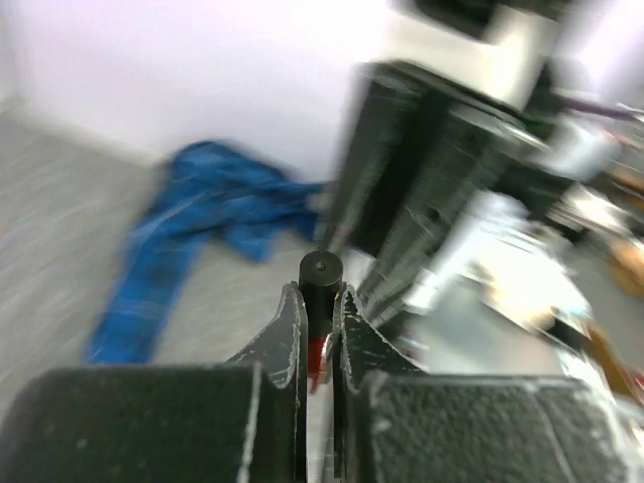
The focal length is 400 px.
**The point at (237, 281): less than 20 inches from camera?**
nope

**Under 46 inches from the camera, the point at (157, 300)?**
yep

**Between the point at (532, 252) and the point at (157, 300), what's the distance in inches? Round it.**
~37 inches

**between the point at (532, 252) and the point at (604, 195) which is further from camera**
the point at (604, 195)

